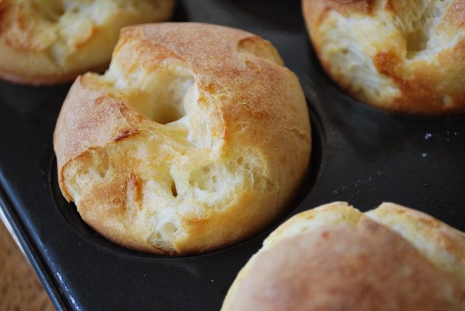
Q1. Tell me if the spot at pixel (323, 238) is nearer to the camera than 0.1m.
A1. no

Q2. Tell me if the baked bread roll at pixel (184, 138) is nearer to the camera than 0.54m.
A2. yes

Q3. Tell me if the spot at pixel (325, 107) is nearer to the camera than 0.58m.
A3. yes

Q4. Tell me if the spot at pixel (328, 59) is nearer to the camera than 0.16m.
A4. no

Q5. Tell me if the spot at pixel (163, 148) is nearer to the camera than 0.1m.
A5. no

